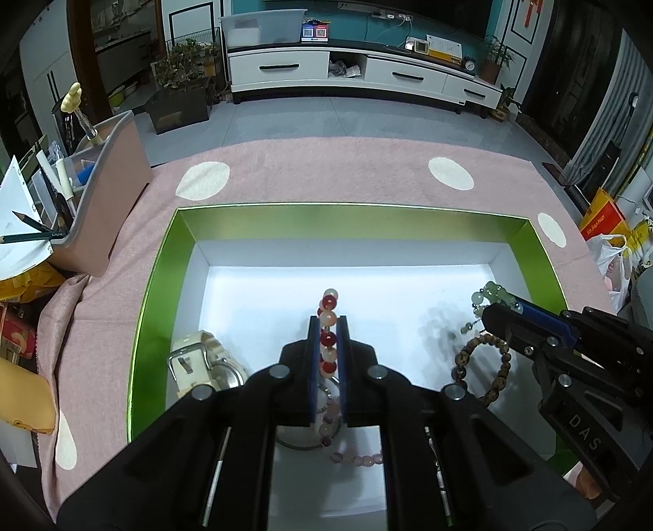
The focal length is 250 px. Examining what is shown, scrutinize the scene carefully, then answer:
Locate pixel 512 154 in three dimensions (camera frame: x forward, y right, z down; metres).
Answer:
(1.322, 1.342, -0.750)

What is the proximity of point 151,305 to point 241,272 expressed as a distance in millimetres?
92

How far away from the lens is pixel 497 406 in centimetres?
14.3

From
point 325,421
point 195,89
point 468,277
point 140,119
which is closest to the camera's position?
point 325,421

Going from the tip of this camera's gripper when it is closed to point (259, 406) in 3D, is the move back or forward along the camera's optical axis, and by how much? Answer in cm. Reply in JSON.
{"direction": "back", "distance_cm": 6.9}

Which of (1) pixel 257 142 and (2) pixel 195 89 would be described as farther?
(2) pixel 195 89

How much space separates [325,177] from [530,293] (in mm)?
241

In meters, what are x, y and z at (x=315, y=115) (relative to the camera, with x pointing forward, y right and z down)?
(1.250, -0.060, -0.807)

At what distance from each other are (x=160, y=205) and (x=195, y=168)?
66mm

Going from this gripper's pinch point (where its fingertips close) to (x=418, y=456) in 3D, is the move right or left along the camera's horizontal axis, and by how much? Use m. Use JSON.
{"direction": "right", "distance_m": 0.023}

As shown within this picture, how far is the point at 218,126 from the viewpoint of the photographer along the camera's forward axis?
1.155 metres

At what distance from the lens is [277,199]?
251 mm

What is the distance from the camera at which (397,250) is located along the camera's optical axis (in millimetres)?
190

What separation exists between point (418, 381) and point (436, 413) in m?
0.109

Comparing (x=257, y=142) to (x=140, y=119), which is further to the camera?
(x=140, y=119)

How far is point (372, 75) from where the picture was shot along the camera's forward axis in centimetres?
126.9

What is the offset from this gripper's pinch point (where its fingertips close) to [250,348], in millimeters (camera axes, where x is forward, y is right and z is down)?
(36, -54, 29)

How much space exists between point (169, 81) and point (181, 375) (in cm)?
180.1

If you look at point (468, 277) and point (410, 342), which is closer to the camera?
point (410, 342)

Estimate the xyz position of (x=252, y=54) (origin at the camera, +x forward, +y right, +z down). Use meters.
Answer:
(1.038, -0.425, -1.176)

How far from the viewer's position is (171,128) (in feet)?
3.782

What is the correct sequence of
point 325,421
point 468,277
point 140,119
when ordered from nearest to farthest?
1. point 325,421
2. point 468,277
3. point 140,119

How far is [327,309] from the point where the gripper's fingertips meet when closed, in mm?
12

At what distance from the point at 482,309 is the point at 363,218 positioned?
9.6cm

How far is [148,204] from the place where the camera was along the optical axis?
0.238 m

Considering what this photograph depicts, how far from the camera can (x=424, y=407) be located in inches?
2.56

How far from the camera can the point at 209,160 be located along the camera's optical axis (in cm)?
27.7
